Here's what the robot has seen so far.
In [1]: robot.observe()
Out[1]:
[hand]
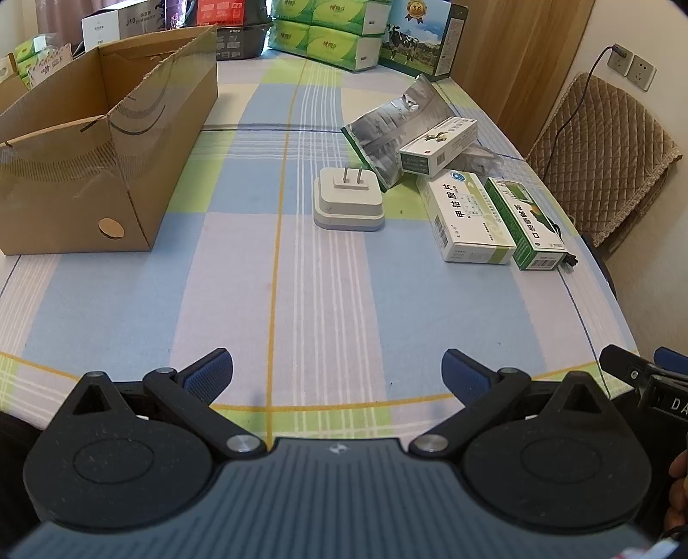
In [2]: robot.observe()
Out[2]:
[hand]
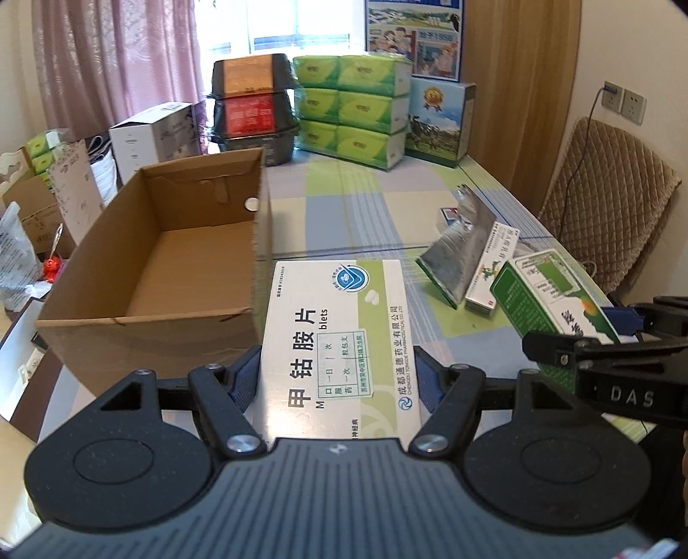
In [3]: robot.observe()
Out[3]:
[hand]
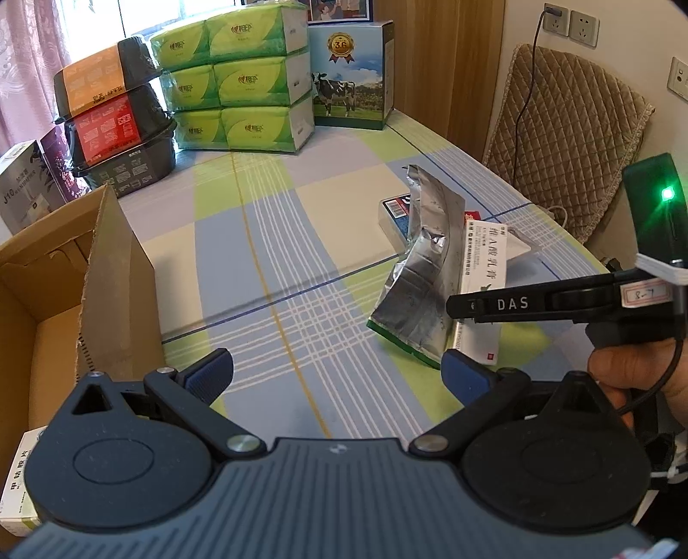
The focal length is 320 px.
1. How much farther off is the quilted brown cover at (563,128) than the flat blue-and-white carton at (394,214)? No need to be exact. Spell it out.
Twenty-six centimetres.
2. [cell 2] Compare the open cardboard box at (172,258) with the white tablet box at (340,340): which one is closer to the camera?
The white tablet box.
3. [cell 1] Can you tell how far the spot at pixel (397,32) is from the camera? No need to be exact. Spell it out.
Fifty-five centimetres.
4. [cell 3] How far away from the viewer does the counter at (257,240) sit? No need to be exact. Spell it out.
Thirty-seven centimetres.
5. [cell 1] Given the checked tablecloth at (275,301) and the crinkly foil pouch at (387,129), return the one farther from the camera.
The crinkly foil pouch.
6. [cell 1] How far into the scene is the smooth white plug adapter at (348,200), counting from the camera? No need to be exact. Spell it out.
Twenty-seven centimetres.
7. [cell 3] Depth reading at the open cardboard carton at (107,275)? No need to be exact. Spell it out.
Twenty centimetres.
